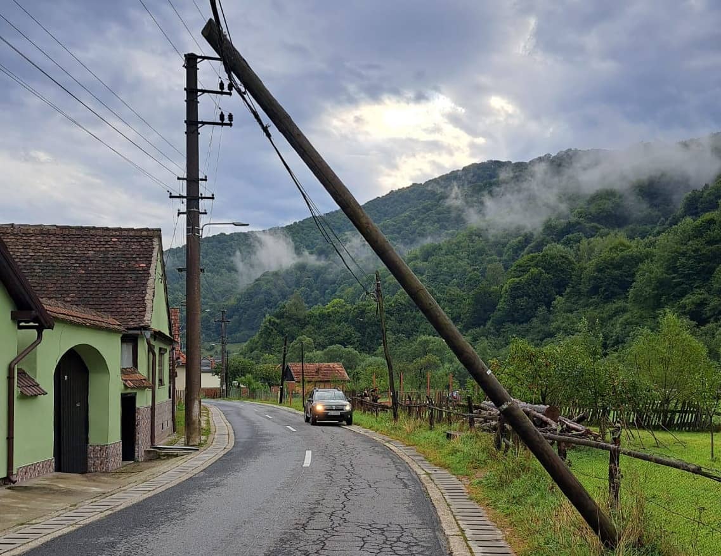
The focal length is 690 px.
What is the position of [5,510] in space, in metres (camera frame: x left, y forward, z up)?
(4.92, 9.62, -3.22)

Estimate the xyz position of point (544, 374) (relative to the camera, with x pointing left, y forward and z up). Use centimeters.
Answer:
(-562, 2123, -295)

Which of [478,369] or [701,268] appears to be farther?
[701,268]

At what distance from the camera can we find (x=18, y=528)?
8.59 metres

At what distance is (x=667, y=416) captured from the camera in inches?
1228

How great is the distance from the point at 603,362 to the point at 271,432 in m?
12.3

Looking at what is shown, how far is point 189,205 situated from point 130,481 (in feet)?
31.0

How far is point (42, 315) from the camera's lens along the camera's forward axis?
11.9m

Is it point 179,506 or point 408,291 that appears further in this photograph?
point 179,506

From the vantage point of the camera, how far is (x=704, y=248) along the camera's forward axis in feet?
230

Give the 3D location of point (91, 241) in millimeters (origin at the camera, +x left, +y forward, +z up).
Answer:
(7867, 20312, 1076)

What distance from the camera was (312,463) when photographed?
15.7 meters

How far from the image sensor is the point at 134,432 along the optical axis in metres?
17.4

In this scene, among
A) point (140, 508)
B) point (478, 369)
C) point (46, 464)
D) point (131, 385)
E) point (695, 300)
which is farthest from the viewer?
point (695, 300)

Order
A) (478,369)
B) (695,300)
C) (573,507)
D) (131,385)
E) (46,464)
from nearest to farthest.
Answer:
(478,369)
(573,507)
(46,464)
(131,385)
(695,300)

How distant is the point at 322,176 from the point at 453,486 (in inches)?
289

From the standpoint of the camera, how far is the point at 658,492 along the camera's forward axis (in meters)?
12.0

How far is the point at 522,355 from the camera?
21.3 meters

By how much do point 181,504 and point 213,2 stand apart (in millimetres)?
7074

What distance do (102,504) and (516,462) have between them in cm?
654

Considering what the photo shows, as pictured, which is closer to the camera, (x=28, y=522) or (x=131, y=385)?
(x=28, y=522)

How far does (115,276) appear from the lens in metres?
19.3

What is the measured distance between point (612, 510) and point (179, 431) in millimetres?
23101
